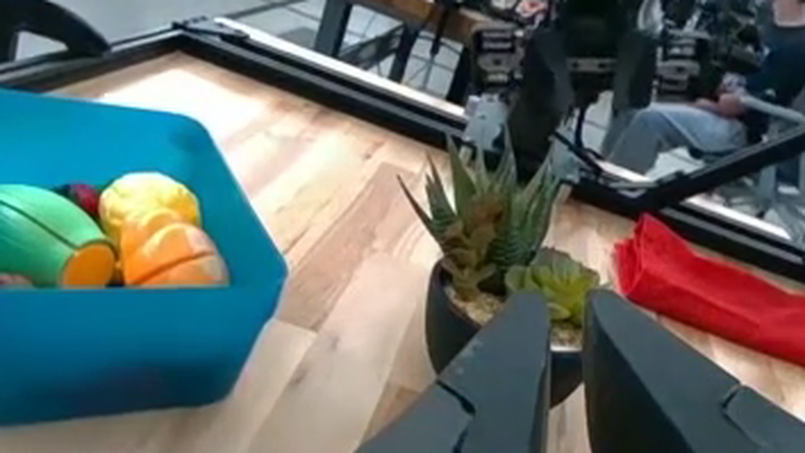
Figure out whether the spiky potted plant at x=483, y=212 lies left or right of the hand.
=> Should be left.
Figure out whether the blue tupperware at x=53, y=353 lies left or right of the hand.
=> Should be left.
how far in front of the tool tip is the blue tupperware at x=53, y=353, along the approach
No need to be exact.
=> The blue tupperware at x=53, y=353 is 14 cm ahead.
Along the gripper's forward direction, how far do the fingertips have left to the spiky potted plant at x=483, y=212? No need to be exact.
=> Estimated 26 cm.
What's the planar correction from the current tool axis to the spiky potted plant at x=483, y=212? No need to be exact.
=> Shift 3 cm left and 8 cm down.
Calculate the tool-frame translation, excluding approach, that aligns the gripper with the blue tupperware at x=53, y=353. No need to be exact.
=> It's 18 cm left and 9 cm down.
